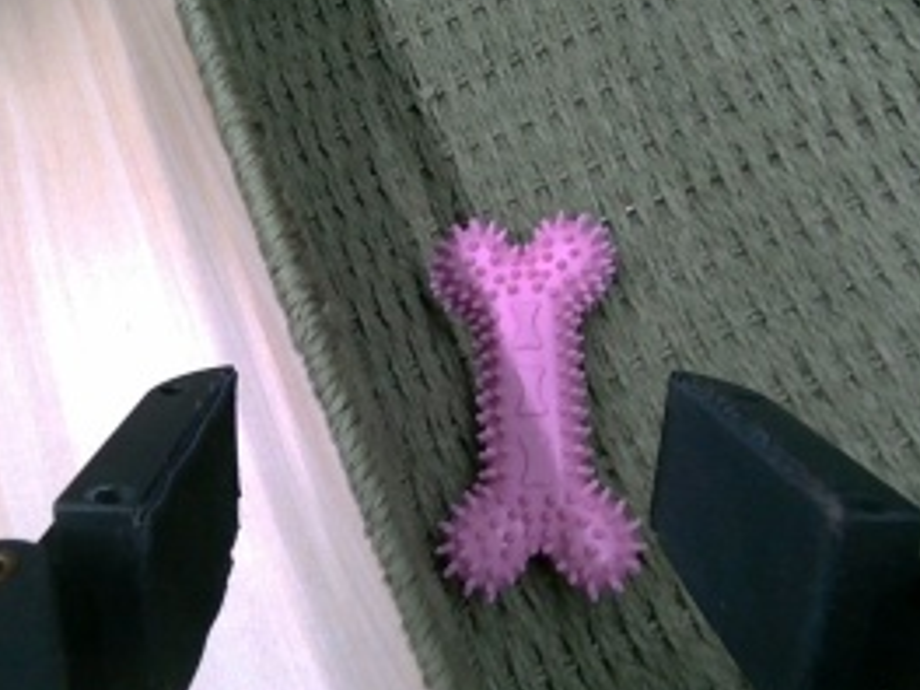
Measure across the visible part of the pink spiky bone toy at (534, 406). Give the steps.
Real span ≈ 9.6 cm
Edges: (528, 241), (540, 556)
Apparent span = sqrt((540 - 528)^2 + (556 - 241)^2) = 315 px
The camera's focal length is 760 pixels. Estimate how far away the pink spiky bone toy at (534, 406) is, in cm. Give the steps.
Distance = focal length * real span / apparent span = 760 * 9.6 / 315 = 23.2 cm
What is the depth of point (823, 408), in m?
0.24
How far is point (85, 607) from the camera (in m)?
0.07
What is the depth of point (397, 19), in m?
0.30
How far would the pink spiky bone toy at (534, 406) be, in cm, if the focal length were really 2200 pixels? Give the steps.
Distance = focal length * real span / apparent span = 2200 * 9.6 / 315 = 67.0 cm
